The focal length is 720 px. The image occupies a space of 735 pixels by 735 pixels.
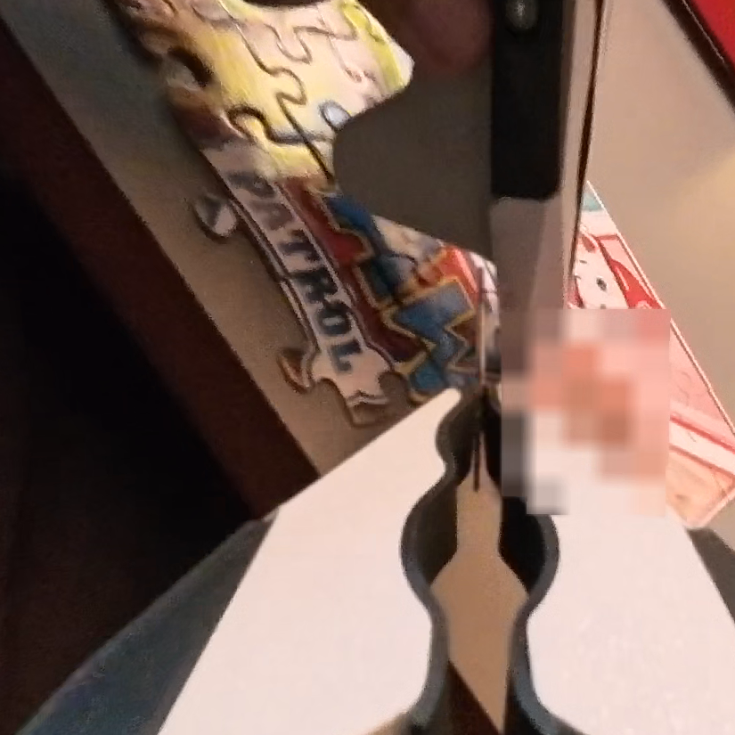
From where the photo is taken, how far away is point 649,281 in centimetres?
28.2

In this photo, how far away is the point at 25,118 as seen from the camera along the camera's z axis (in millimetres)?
187

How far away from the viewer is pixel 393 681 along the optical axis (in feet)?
0.231

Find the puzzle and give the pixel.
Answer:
[331,300]

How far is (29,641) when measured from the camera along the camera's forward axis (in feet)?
0.595

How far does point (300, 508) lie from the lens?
99 millimetres
